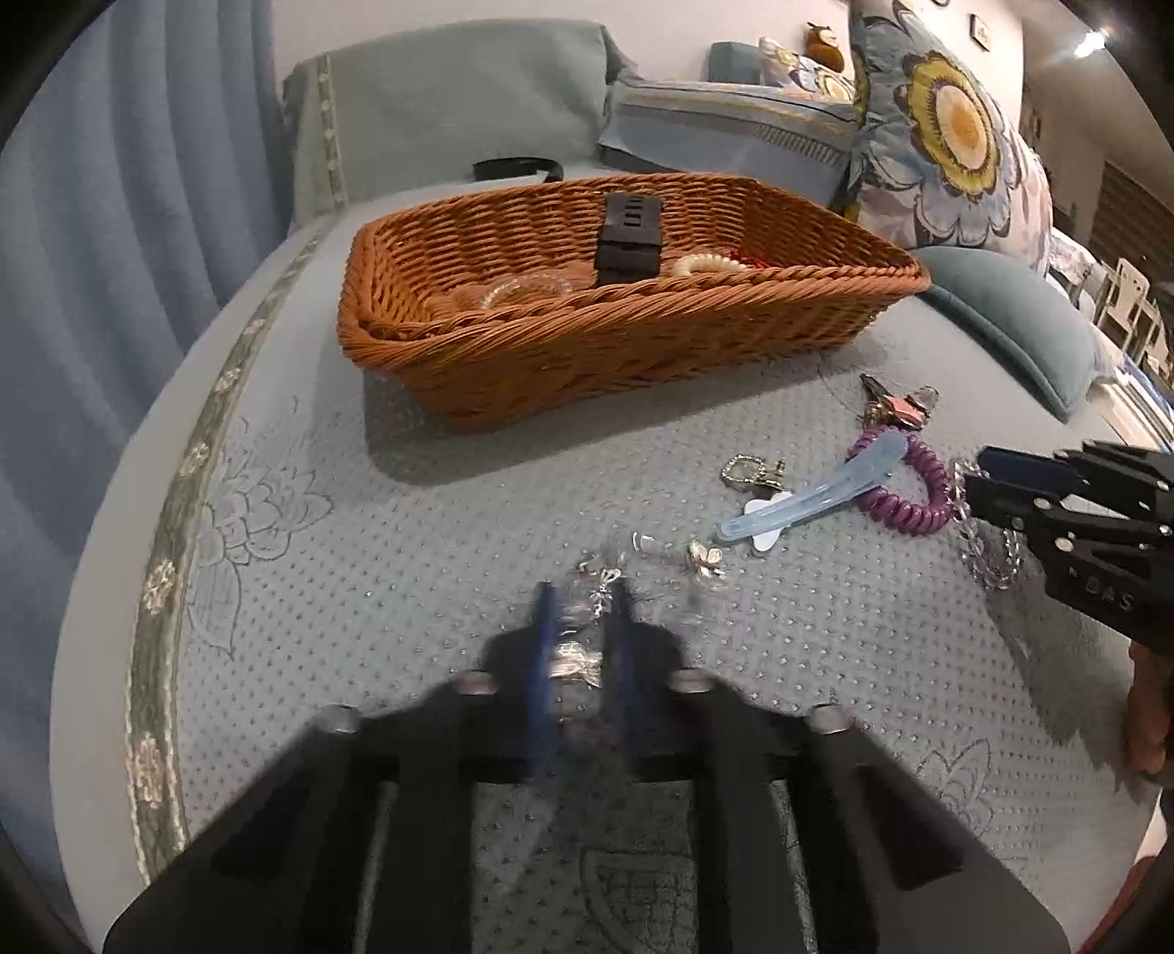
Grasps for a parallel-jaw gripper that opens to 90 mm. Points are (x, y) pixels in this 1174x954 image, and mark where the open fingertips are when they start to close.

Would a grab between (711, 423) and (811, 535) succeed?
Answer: No

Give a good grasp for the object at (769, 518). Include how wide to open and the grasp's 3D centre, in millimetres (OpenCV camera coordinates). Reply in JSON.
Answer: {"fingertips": [[812, 445], [868, 539]], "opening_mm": 46, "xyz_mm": [92, 1, 145]}

